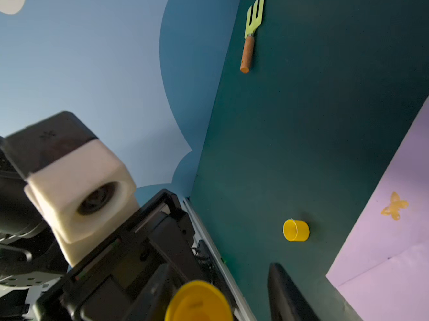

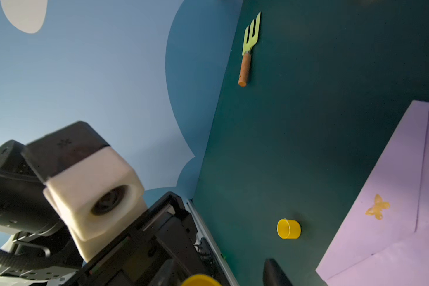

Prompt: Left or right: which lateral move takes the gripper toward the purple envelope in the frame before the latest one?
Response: Right

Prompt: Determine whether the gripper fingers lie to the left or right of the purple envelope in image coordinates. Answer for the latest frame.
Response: Left

